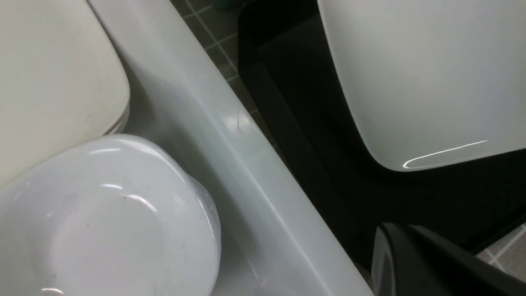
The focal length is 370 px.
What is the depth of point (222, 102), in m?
0.193
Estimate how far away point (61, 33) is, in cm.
31.3
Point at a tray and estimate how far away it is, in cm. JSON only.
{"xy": [312, 123], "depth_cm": 34.2}
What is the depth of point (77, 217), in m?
0.236
